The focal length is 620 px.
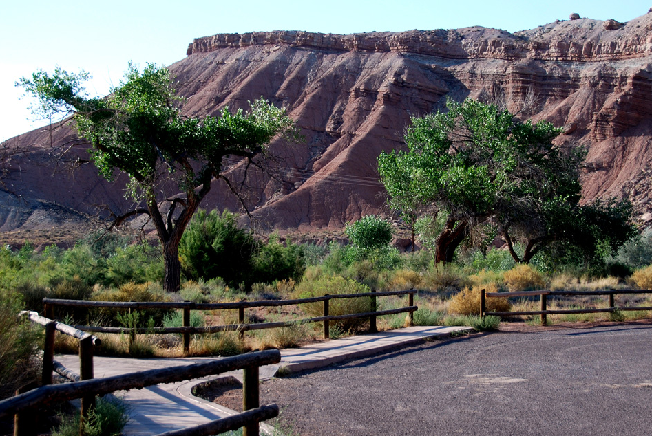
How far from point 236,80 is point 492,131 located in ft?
194

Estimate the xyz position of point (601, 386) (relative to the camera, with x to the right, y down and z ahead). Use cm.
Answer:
(349, 214, 778)

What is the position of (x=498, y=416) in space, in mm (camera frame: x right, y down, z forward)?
(1786, 2059, 6391)

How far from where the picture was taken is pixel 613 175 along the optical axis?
6131cm

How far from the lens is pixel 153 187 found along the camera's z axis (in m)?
17.4

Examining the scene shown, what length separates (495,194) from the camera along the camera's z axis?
2379 centimetres

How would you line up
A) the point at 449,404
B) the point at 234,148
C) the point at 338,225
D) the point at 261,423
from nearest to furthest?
the point at 261,423
the point at 449,404
the point at 234,148
the point at 338,225

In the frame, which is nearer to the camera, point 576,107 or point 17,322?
point 17,322

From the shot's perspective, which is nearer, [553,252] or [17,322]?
[17,322]

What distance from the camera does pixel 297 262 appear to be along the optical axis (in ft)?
80.1

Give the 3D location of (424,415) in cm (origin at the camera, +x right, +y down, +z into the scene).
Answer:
(103, 205, 643)

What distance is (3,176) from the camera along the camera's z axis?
11402mm

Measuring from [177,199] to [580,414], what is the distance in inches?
548

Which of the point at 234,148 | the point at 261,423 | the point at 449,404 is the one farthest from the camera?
the point at 234,148

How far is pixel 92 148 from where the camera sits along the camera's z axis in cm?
1882

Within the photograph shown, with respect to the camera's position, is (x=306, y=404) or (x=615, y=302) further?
(x=615, y=302)

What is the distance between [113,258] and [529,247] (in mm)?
17640

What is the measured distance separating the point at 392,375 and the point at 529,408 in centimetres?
227

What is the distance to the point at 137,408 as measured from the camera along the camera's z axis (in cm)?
630

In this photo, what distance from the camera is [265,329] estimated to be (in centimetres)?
1152

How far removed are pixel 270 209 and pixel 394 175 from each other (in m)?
38.7

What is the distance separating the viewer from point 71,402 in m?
6.37

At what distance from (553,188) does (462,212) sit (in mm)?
5284
